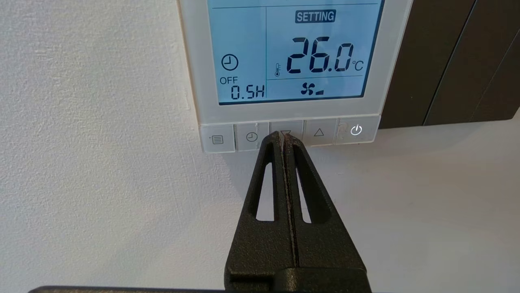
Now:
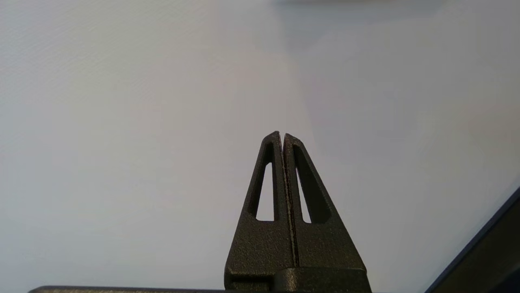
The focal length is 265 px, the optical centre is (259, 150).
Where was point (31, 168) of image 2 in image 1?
out of view
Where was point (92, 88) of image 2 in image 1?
out of view
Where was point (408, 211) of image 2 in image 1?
out of view
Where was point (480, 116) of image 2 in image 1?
[514, 246]
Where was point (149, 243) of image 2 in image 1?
out of view
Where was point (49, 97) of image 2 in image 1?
out of view
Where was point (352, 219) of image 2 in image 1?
out of view
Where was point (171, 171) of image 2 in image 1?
out of view
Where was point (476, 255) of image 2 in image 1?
out of view
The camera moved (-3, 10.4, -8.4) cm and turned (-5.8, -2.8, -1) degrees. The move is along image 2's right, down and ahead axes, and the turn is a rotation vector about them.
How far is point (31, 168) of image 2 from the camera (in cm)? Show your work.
Match in image 1: out of view, so can't triangulate
Depth ≈ 28.9 cm
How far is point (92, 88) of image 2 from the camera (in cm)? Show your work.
Match in image 1: out of view, so can't triangulate
Depth ≈ 24.0 cm
